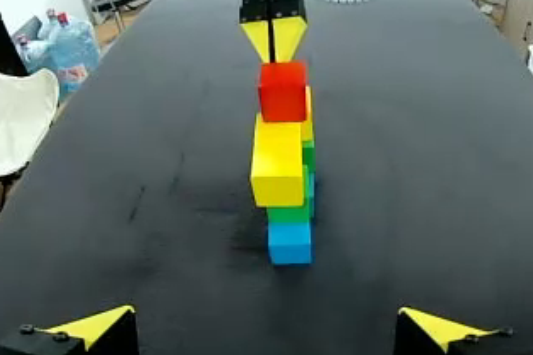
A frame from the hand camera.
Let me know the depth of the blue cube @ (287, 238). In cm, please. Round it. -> Approximately 25 cm
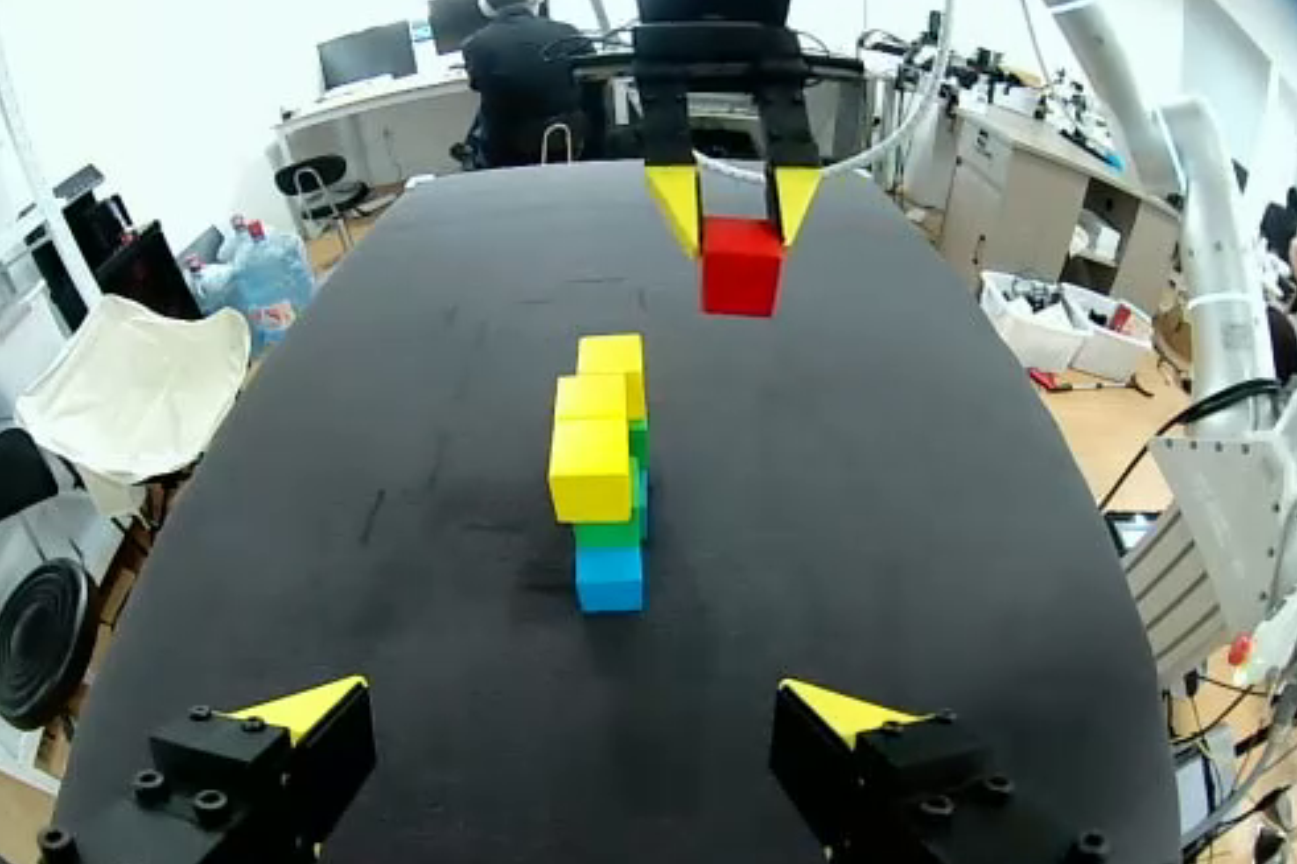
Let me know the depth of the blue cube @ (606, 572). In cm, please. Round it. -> Approximately 25 cm
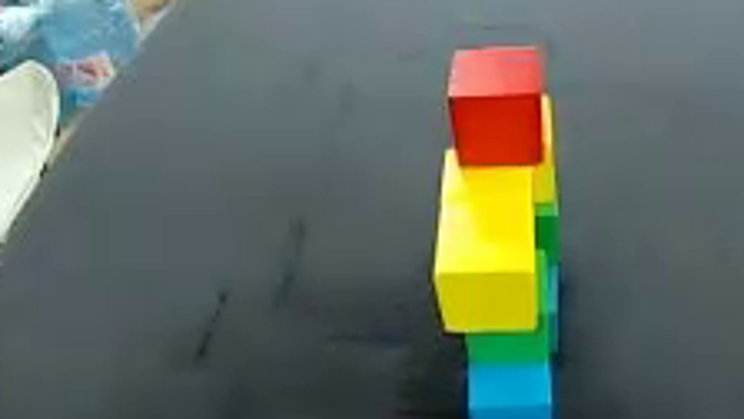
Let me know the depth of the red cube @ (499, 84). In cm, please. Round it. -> Approximately 23 cm
